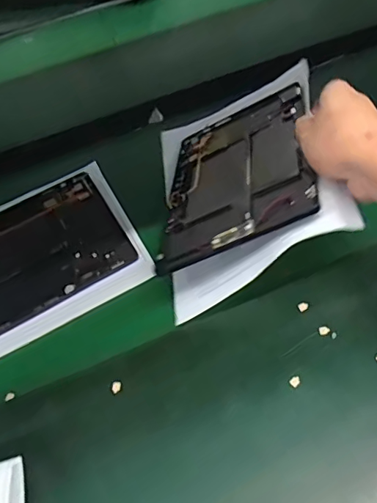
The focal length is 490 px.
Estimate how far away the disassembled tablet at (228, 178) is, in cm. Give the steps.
Endpoints: (157, 260), (319, 193)
Real size ≈ 17.5 cm
Size in pixels = √((319 - 157)² + (260 - 193)²) = 175 px
Distance = focal length · real size / size in pixels = 490 · 17.5 / 175 = 49.0 cm
